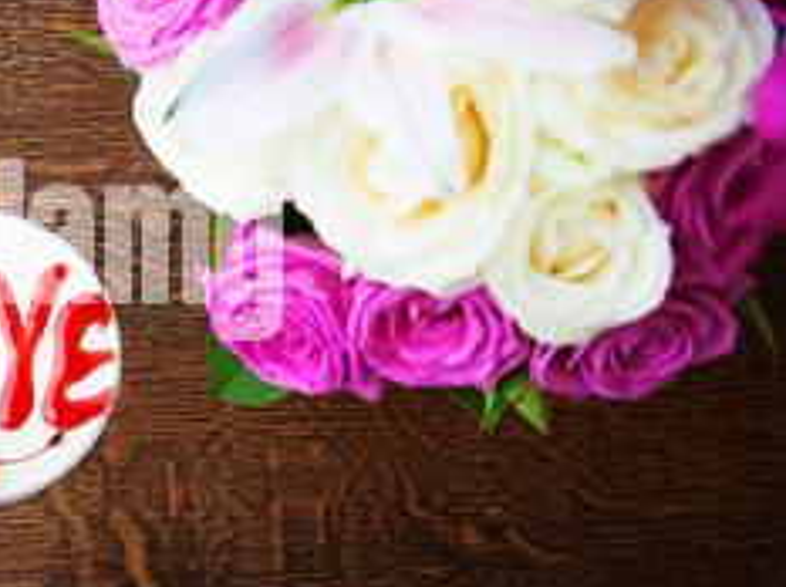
**Question:** Which has the lower depth value, point 686,453 or point 696,48?
1. point 696,48
2. point 686,453
**Answer:** 1

**Question:** Say the depth of the white rose near 406,217.
1. 2118 mm
2. 517 mm
3. 1047 mm
4. 4288 mm
**Answer:** 2

**Question:** Less than 200 mm from the camera: is that where point 669,28 is?
1. Yes
2. No
**Answer:** 2

**Question:** How far into the scene is point 780,416, counting from the camera?
1. 395 mm
2. 2790 mm
3. 758 mm
4. 1455 mm
**Answer:** 3

**Question:** Distance of the white rose near 406,217 relative to point 696,48?
1. 166 mm
2. 79 mm
3. 728 mm
4. 347 mm
**Answer:** 2

**Question:** What is the distance between point 780,416 and point 686,453, measured point to point?
1. 59 mm
2. 97 mm
3. 36 mm
**Answer:** 3

